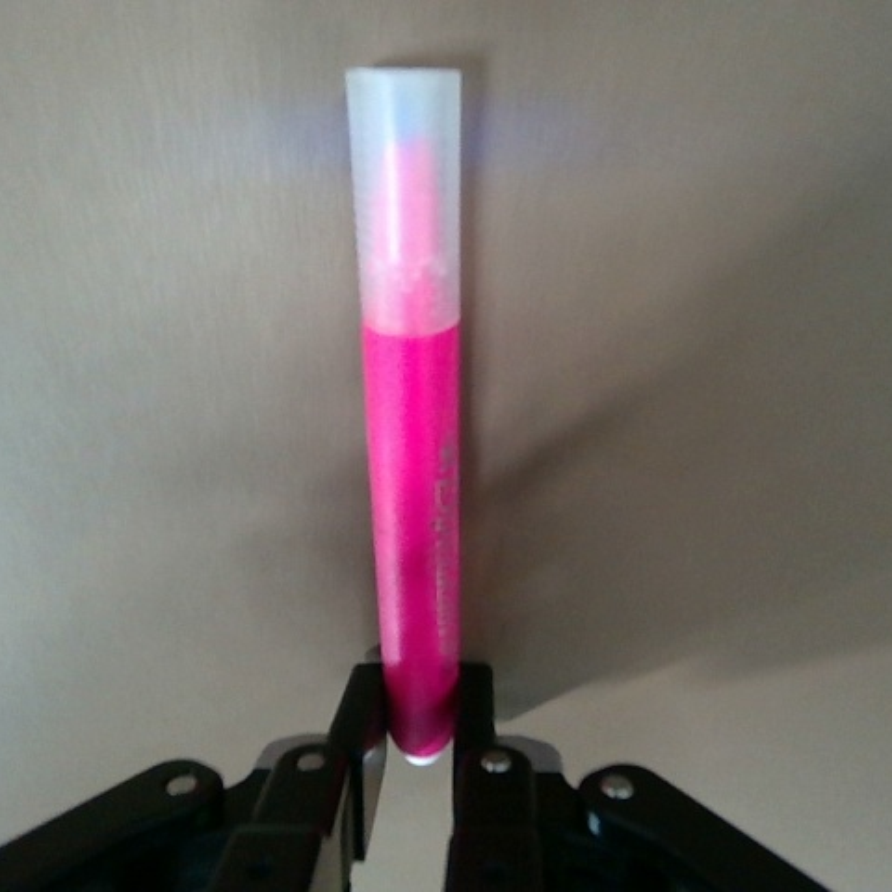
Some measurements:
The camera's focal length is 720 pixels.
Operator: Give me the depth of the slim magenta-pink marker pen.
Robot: The slim magenta-pink marker pen sits about 0.095 m away.
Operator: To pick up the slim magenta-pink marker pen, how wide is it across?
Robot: About 0.015 m, judging by the image.
